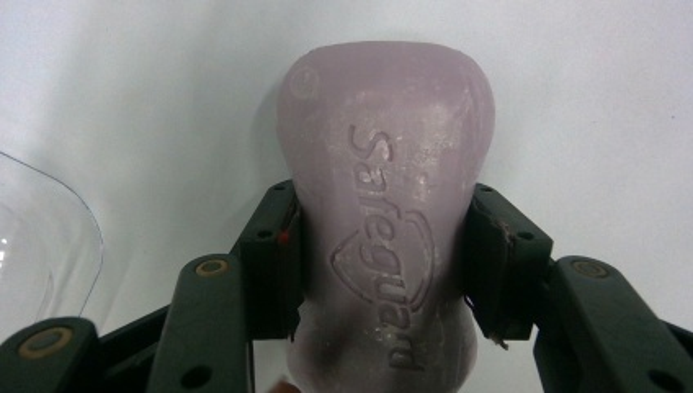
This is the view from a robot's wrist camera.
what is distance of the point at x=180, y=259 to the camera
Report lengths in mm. 112 millimeters.
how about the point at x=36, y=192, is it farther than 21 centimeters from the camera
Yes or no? No.
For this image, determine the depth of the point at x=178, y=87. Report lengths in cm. 10.1 centimeters.
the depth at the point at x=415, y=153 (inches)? 2.7 inches.
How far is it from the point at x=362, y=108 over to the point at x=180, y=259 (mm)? 79 millimeters.
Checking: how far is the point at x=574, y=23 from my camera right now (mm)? 98 millimeters.
